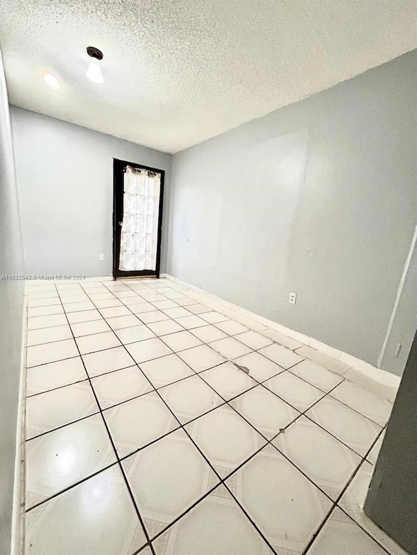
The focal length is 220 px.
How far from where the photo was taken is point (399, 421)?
2.39ft

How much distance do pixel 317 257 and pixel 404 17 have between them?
5.32 feet

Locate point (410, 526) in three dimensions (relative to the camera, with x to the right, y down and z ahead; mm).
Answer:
(668, 822, 715)

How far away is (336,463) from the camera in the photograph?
105cm

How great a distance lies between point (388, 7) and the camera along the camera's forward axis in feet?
4.23

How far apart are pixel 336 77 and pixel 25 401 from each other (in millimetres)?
3306

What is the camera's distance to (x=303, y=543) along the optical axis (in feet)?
2.48

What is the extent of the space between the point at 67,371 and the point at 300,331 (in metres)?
2.11

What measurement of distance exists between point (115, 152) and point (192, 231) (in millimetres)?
1898

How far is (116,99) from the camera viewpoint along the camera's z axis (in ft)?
8.37

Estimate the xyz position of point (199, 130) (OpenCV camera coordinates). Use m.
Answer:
(-0.14, -2.16, 3.17)

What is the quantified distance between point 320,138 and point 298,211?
26.5 inches

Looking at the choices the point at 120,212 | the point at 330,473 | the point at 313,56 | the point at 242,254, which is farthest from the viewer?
the point at 120,212

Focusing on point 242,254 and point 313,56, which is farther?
point 242,254

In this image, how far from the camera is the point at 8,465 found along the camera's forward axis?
0.70 metres

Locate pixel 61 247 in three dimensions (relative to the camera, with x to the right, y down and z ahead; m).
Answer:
(-2.42, -0.49, 3.56)

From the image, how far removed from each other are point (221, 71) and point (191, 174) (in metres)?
1.88

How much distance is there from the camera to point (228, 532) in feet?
2.51

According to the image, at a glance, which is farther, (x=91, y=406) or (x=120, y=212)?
(x=120, y=212)

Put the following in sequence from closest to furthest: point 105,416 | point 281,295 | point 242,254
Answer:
point 105,416 < point 281,295 < point 242,254

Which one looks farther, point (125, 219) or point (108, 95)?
point (125, 219)

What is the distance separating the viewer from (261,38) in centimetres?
158

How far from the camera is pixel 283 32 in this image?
153 centimetres
